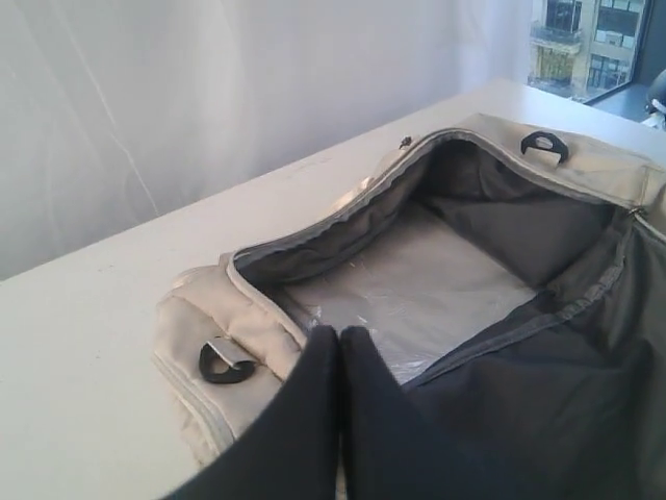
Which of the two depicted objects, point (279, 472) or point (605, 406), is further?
point (605, 406)

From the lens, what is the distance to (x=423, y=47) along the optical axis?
967 mm

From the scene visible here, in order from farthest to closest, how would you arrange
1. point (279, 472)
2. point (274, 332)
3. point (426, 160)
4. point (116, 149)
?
point (116, 149)
point (426, 160)
point (274, 332)
point (279, 472)

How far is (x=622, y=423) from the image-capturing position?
367mm

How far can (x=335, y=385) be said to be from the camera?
9.1 centimetres

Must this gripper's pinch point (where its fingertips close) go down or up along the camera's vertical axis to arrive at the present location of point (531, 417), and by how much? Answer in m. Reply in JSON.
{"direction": "down", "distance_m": 0.100}

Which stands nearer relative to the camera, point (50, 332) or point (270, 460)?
point (270, 460)

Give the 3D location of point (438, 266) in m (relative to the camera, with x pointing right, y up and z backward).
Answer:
(0.110, -0.040, -0.527)

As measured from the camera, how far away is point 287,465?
66 mm

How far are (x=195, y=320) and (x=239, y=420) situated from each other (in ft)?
0.39

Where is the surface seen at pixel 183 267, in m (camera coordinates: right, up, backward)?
(-0.203, -0.056, -0.707)

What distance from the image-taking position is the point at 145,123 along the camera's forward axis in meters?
0.76

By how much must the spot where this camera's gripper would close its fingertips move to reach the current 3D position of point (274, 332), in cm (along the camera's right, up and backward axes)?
(-4.2, -4.2, -24.0)

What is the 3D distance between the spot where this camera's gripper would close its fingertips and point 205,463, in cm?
22.6

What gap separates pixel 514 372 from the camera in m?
0.38

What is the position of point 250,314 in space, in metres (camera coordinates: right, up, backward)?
(-0.060, -0.064, -0.379)

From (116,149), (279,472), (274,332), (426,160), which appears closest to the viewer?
(279,472)

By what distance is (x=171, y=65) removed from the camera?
28.90 inches

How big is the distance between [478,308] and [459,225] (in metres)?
0.11

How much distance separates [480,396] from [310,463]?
326 millimetres

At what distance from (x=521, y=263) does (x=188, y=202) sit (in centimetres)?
56.4

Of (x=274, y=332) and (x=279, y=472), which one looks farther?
(x=274, y=332)

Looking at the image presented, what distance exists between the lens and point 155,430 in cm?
49.9

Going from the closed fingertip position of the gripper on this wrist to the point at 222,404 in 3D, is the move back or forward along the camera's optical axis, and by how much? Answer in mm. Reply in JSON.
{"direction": "forward", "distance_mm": 204}

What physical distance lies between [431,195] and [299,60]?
0.38 m

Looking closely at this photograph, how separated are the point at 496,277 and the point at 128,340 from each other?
0.42 metres

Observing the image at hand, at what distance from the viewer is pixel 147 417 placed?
0.51m
